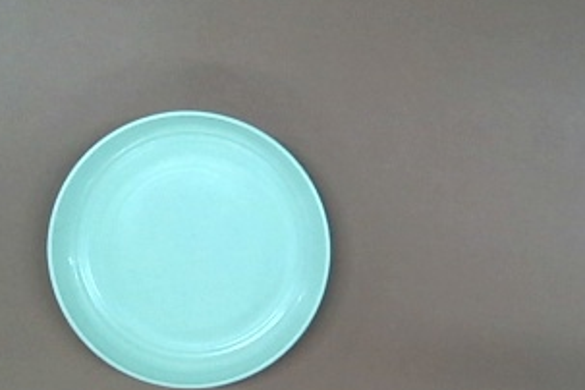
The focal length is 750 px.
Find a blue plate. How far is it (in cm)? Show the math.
Location: (190, 234)
Edges: (49, 250), (329, 250)
Span in the image = 329 − 49 = 280 px
Physical span ≈ 19.9 cm
Distance = focal length × physical span / span in the image = 750 × 19.9 / 280 = 53.3 cm
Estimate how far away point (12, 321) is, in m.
0.554
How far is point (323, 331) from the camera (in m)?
0.567
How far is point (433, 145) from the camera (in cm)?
55.7
